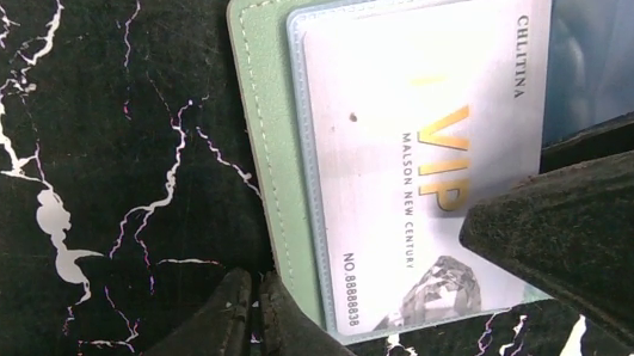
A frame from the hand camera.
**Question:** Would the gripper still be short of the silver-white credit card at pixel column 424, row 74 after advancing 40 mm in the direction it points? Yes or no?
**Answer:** No

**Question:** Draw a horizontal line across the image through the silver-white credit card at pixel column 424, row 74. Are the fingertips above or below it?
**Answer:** Below

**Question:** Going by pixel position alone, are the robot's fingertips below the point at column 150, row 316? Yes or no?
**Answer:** No

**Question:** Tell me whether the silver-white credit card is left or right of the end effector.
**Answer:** Right

